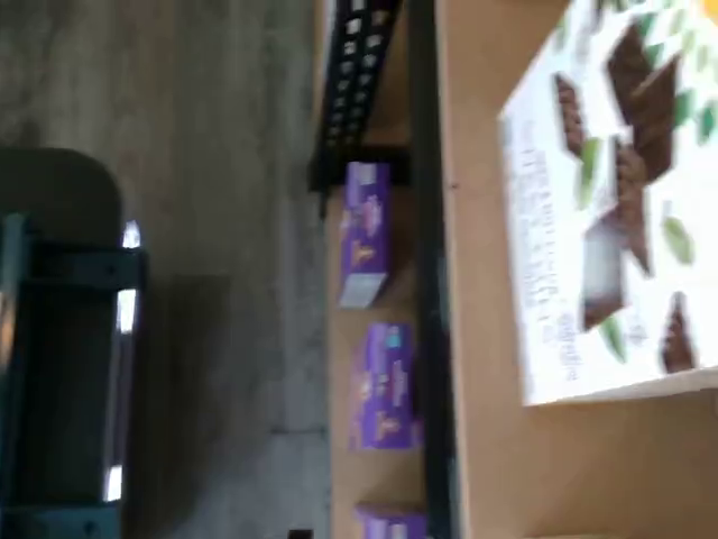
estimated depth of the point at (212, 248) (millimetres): 1050
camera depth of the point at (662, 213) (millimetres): 193
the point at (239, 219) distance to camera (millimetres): 1068
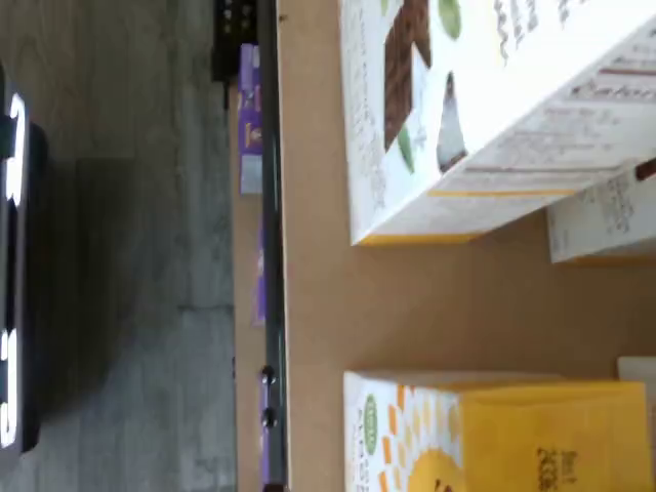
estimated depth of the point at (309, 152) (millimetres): 274
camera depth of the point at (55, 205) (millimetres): 948
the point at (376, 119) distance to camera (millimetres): 217
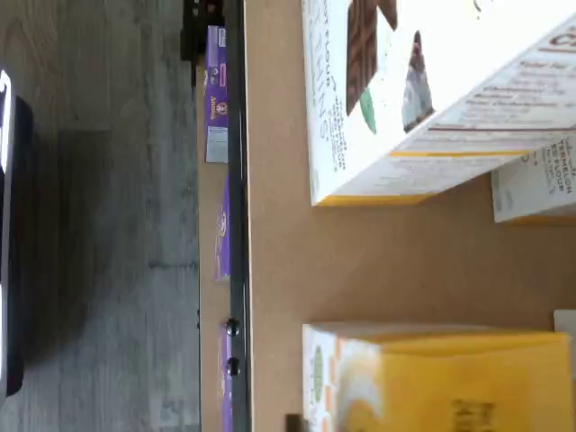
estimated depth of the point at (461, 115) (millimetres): 132
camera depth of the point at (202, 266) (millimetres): 893
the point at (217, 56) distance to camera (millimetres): 728
